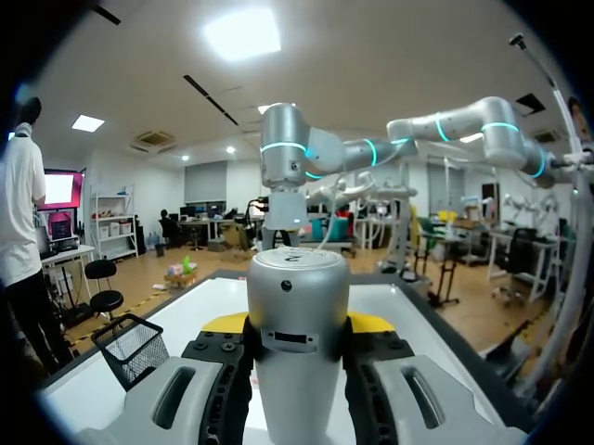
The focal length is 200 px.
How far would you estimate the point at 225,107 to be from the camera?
2469 mm

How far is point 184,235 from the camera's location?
476.8 centimetres

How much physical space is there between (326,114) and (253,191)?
279.4 centimetres

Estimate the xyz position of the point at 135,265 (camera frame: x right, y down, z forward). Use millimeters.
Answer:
(-3292, 717, 2824)

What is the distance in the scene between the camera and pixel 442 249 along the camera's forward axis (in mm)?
3163

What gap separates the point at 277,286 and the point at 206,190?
5684mm

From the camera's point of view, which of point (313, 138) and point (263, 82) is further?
point (263, 82)

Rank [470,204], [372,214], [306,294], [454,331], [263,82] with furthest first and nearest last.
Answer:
[372,214] > [470,204] > [263,82] > [454,331] > [306,294]

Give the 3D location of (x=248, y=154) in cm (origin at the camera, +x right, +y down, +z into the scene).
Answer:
(-141.2, -198.2, 478.5)

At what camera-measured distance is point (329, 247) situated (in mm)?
1422

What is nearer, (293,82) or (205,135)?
(293,82)

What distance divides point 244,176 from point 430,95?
179.86 inches

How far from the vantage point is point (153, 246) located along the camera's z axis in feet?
13.73

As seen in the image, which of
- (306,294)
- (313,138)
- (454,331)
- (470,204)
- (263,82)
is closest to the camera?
(306,294)

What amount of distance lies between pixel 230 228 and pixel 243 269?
0.87 m

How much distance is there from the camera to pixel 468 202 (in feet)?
10.33

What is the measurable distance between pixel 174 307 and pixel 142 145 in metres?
4.68

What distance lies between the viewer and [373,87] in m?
1.98

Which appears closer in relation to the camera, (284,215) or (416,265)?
(284,215)

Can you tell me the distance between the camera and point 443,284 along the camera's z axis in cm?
205.3

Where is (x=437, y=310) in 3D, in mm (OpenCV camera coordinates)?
(1386, 825, 1538)

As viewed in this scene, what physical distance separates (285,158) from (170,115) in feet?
10.87

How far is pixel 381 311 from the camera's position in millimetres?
395
